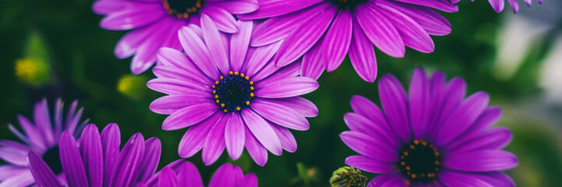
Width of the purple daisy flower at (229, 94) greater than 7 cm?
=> No
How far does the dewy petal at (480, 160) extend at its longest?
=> 2.6 cm
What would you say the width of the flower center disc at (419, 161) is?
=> 1.6 cm
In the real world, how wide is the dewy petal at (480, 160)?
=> 0.7 cm
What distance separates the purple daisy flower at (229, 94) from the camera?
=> 19.0 cm
